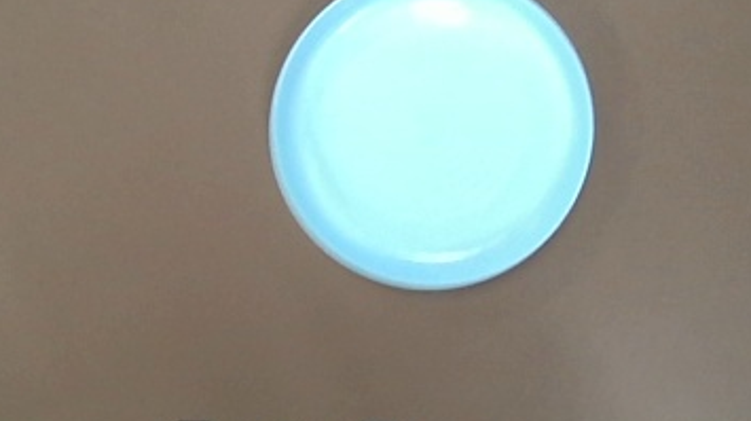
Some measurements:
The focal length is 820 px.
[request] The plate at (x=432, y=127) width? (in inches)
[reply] 7.4 inches
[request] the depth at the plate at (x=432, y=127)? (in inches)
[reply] 19.1 inches
